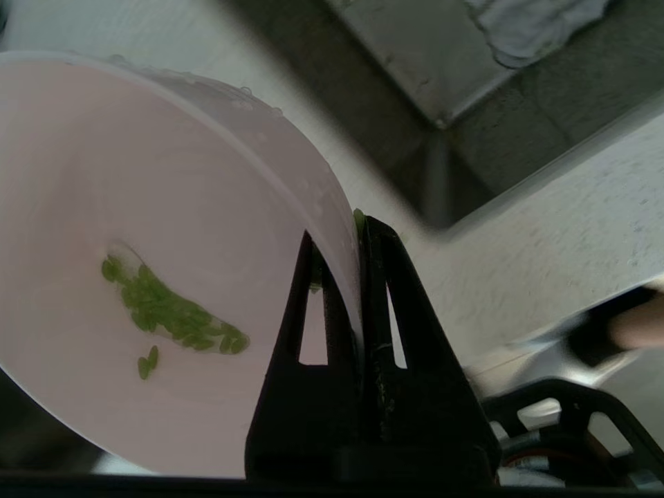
Query: Give me the range from the camera to pixel (220, 73). Give it in mm. Roughly is fine. Leave out the unit.
Result: 312
Query: distance pixel (629, 454) and pixel (557, 451)
Give it in mm. Roughly is fine. Leave out the unit.
Result: 52
Query: In this picture, how far from the camera is pixel (629, 454) in mm? Roughly is fine. Leave out the unit.
Result: 355
Query: Compute the depth of pixel (440, 289) in camera coordinates. Give it in mm. Roughly is fine. Leave out the unit.
Result: 354
Query: Determine the distance from pixel (440, 289) to pixel (220, 73). Give it in mm. Roughly is fine. Leave out the unit.
Result: 230
